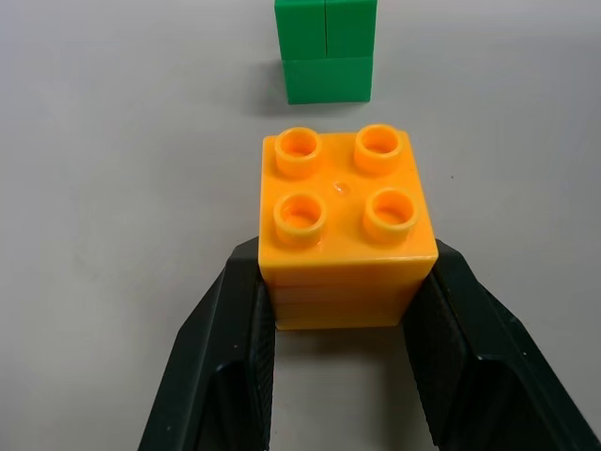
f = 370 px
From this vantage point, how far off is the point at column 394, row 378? 8.0 centimeters
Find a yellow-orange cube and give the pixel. column 344, row 225
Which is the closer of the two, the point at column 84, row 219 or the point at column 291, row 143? the point at column 291, row 143
